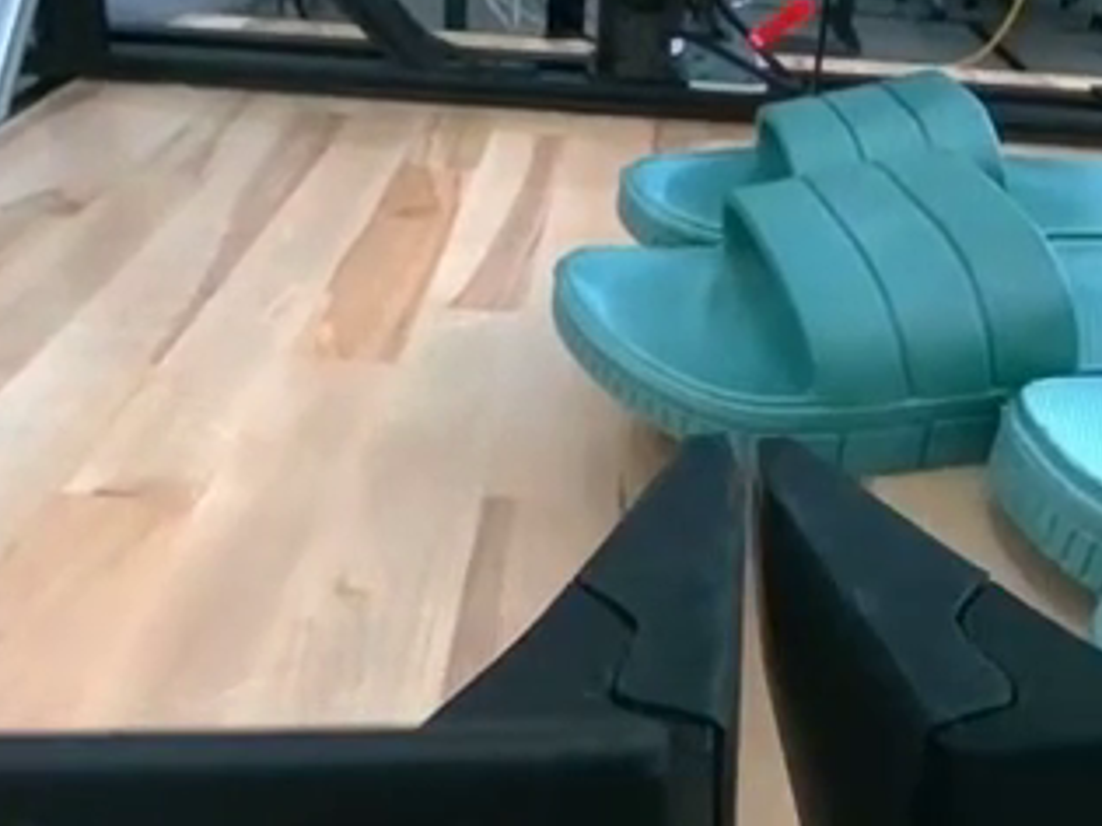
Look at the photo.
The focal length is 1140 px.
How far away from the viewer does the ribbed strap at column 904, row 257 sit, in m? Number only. 0.349
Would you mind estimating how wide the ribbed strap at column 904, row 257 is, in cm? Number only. 8.4
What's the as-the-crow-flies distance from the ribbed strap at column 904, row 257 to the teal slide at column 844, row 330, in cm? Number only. 3.2
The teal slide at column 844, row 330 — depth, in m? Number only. 0.336
